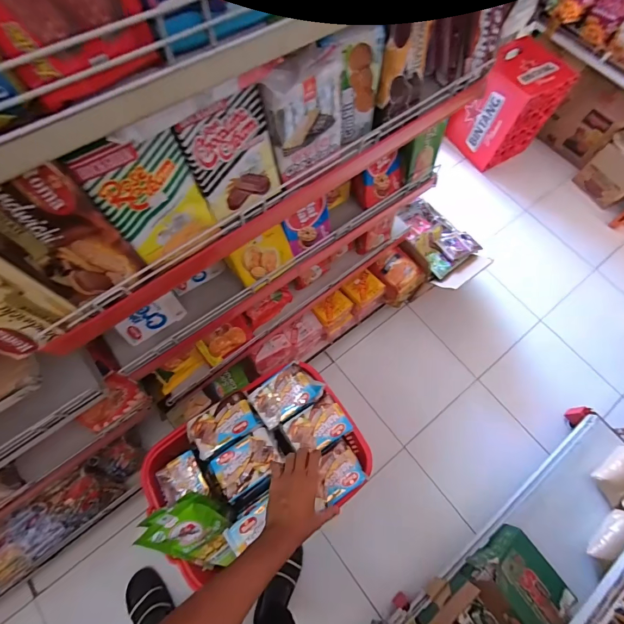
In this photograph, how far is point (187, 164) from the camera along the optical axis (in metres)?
0.423

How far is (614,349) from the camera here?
143.2 cm

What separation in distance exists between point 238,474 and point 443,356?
1051 mm

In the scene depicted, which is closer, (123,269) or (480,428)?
(123,269)

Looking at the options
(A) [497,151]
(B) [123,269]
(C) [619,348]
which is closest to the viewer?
(B) [123,269]

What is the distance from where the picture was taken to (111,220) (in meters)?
0.410

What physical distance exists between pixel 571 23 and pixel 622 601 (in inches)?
74.24

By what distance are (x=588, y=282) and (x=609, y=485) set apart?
83.9cm

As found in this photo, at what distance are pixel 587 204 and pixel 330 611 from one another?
6.507 feet

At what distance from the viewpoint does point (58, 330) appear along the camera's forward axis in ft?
1.465

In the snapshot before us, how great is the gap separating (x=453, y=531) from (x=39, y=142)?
134.7cm

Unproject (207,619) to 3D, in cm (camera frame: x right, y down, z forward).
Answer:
(-10.4, 30.8, 35.2)

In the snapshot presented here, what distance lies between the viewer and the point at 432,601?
937 millimetres

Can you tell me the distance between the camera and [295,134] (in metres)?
0.473

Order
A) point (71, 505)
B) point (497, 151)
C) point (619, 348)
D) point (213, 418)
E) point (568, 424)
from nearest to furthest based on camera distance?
point (213, 418) → point (71, 505) → point (568, 424) → point (619, 348) → point (497, 151)

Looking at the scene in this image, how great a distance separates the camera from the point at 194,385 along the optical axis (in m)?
0.914

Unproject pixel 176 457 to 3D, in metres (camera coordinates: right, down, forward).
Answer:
(-0.269, 0.289, 0.695)

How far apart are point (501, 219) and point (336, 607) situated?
5.628ft

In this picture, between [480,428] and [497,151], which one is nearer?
[480,428]

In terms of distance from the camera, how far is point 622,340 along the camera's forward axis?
1.416 m

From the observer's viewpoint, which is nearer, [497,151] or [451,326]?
[451,326]

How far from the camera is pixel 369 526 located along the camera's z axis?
1196mm

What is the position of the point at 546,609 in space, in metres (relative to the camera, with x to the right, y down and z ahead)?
(0.601, 0.763, 0.901)
